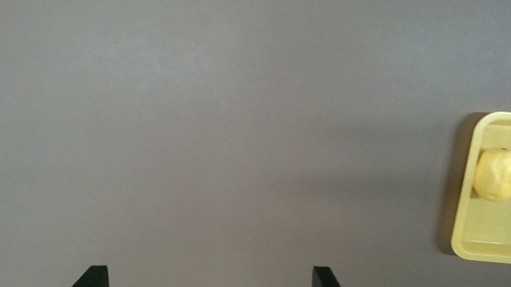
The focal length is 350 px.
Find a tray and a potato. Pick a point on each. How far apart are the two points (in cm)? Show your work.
Tray: pixel (470, 226), depth ~ 61.4 cm
Potato: pixel (494, 176), depth ~ 56.1 cm
Offset across the image ~ 9.4 cm
Depth offset = 61.4 - 56.1 = 5.3 cm
Straight-line distance = sqrt(offset across the image**2 + depth offset**2) = sqrt(9.4**2 + 5.3**2) = 10.8 cm
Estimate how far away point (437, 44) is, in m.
0.57
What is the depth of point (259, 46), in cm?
59.7
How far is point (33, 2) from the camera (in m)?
0.62
